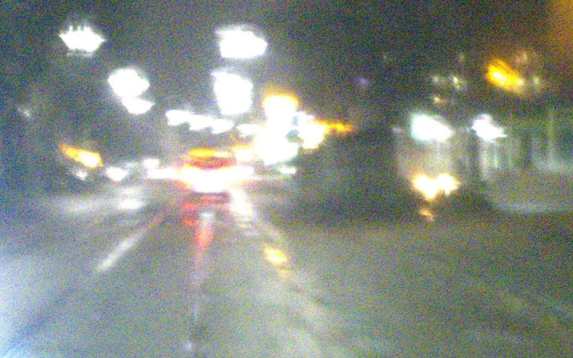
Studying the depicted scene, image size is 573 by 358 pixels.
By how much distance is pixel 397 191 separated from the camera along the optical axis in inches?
2461

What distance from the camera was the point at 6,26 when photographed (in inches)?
2740

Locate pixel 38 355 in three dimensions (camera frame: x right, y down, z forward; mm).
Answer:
(-1915, 1359, 13505)

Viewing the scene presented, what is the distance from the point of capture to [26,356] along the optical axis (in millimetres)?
13695

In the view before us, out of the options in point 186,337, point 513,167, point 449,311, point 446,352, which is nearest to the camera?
point 446,352

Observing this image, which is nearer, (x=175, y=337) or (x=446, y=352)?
(x=446, y=352)

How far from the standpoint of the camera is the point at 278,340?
1498 centimetres

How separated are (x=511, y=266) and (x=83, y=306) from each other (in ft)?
29.2

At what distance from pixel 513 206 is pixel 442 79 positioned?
1858 cm

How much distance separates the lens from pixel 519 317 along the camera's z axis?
18.7 meters

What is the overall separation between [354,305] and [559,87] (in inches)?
1147

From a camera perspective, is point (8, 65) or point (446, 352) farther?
point (8, 65)

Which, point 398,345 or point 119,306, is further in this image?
point 119,306

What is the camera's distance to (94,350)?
551 inches

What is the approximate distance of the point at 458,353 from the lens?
14.1m

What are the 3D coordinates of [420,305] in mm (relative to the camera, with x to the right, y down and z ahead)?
(1428, 1335, 18750)

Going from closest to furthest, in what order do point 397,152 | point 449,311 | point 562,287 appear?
point 449,311
point 562,287
point 397,152

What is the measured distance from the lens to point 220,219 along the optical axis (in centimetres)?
7467

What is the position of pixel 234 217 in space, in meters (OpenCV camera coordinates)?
(-2.21, 1.61, 74.63)

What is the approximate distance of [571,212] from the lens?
47258mm

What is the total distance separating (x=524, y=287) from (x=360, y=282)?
6.70ft

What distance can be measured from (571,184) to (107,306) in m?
30.8

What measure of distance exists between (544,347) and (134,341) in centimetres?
344
